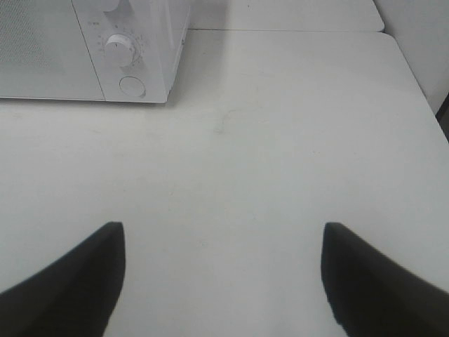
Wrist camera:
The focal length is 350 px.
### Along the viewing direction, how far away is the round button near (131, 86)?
Somewhere near 508 mm.

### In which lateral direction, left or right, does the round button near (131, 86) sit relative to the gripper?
Looks like left.

